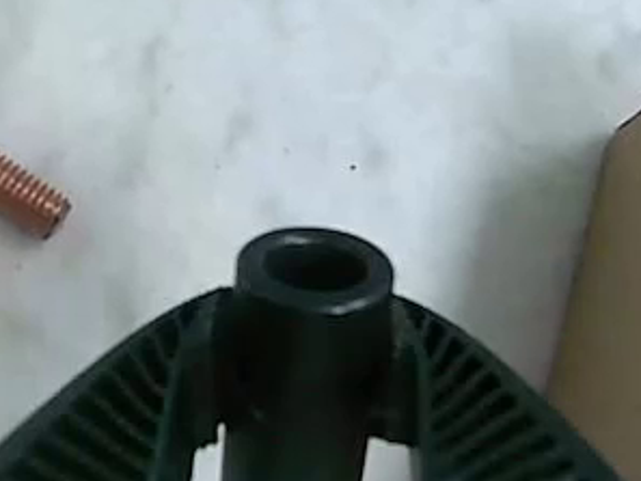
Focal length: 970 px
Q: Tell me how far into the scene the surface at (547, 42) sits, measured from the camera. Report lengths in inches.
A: roughly 9.3 inches
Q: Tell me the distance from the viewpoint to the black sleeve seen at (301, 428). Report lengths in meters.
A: roughly 0.127 meters
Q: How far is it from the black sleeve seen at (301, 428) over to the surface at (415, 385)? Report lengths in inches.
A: roughly 0.7 inches
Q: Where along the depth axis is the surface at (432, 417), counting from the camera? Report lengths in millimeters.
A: roughly 107 millimeters
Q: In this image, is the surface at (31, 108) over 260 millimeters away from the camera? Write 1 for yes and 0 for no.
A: 0
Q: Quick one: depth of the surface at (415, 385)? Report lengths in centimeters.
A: roughly 11.8 centimeters
